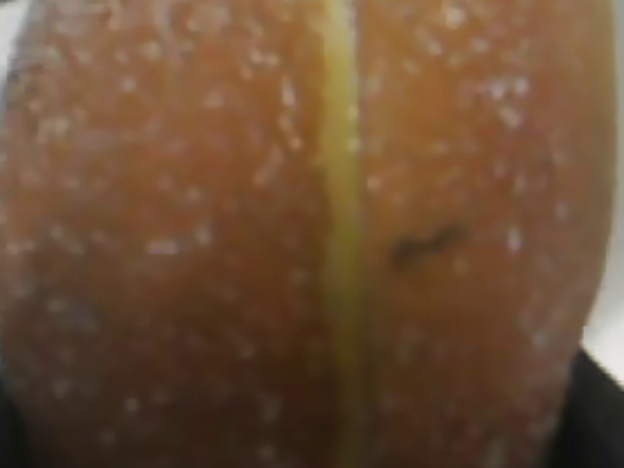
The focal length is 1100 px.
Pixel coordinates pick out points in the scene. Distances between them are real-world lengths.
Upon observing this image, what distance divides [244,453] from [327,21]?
0.109ft

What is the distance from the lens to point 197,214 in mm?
81

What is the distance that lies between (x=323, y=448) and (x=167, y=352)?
1.4 centimetres

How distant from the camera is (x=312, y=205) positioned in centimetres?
8.0

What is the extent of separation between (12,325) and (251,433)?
22 millimetres

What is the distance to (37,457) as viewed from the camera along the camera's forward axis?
0.313ft

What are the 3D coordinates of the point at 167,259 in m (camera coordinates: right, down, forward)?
(-0.011, 0.002, 0.082)

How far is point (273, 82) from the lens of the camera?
0.079 m

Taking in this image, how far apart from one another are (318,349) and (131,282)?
15 mm

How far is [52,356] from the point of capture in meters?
0.087

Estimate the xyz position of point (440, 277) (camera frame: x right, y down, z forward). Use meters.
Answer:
(0.010, 0.003, 0.082)

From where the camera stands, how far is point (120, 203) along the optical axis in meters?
0.082

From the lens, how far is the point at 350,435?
85 millimetres

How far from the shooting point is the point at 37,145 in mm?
85

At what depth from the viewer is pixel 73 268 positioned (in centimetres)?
8.4

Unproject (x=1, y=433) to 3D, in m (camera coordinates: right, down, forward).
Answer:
(-0.026, 0.017, 0.095)
